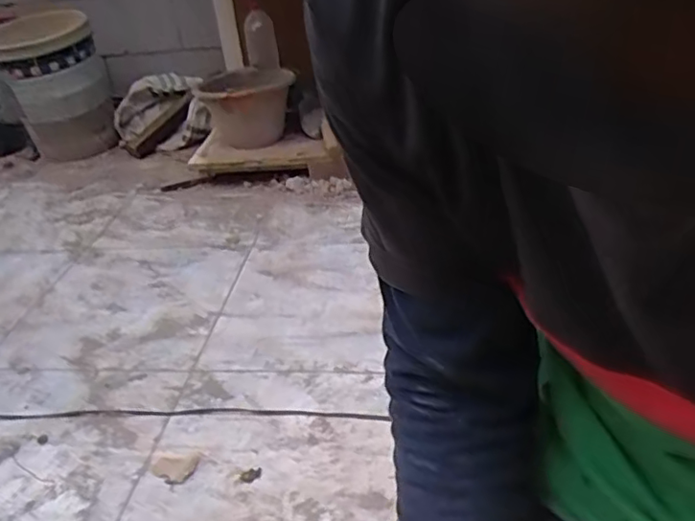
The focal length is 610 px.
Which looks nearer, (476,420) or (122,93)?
(476,420)

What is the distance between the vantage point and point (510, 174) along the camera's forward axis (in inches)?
9.63

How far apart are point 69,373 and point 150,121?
3.815ft

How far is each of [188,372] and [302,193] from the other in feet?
2.132

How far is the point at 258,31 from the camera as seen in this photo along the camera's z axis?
5.700 ft

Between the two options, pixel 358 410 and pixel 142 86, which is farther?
pixel 142 86

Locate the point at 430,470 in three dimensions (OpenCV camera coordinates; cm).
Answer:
(5.2, 13.0, 37.6)

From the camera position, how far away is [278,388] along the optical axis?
0.949m

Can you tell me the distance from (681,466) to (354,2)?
1.017ft

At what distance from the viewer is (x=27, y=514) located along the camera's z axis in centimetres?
78.5

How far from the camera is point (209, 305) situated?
1159 mm

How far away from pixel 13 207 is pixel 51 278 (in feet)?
1.438

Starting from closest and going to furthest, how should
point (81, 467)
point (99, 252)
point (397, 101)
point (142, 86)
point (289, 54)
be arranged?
1. point (397, 101)
2. point (81, 467)
3. point (99, 252)
4. point (289, 54)
5. point (142, 86)

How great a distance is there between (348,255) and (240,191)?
44.2cm

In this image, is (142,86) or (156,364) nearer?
(156,364)

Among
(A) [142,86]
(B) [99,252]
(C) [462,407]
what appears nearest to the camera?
(C) [462,407]

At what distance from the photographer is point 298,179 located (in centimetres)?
157.5

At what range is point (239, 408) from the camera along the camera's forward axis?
0.914 metres

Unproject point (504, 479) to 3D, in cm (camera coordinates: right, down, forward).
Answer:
(9.8, 13.7, 38.0)

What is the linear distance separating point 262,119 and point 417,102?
145.4 cm

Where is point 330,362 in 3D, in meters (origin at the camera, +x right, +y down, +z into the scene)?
(-0.028, 0.166, 0.985)

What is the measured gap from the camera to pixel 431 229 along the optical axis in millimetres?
314

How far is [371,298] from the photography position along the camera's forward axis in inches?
43.88
